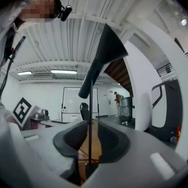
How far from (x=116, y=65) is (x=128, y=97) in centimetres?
150.0

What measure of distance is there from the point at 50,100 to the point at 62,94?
856 mm

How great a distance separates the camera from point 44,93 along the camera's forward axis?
2888 millimetres

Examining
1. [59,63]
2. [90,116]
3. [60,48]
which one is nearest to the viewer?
[90,116]

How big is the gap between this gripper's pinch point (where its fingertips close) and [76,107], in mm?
1799

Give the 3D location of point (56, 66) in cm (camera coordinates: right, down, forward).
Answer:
(-181.9, -136.2, 222.8)

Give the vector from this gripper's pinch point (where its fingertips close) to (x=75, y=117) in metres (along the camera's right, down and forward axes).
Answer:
(-1.006, 1.230, 2.658)

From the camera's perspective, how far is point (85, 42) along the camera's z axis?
135.6 cm

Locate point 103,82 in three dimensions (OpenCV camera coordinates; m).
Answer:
(0.618, -0.786, 3.574)

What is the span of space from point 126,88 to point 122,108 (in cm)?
121.4

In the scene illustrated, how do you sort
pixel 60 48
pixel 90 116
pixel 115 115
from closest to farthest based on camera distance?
pixel 90 116
pixel 60 48
pixel 115 115

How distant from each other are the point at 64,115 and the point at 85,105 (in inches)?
99.00

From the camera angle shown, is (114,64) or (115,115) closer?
(114,64)

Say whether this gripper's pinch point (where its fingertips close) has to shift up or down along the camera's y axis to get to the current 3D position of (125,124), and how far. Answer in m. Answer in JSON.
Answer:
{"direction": "down", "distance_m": 0.944}

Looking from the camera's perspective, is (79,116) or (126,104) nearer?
(126,104)

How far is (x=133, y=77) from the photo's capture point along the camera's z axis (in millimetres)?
1047

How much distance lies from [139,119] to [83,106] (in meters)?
1.257

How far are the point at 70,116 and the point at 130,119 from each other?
3.101 m

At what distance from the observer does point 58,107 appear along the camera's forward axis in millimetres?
2987

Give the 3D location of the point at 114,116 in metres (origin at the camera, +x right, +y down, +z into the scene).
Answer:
(1.346, 1.488, 3.396)

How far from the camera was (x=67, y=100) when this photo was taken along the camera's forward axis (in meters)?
1.732

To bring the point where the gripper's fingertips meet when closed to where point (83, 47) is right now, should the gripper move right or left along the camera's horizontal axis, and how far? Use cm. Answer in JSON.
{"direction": "left", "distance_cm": 34.6}

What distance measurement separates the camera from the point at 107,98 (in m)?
3.941

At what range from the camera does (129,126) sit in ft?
4.801

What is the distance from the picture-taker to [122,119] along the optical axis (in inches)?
85.62

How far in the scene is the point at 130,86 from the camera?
270.4 centimetres

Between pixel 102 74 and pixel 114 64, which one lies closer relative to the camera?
pixel 114 64
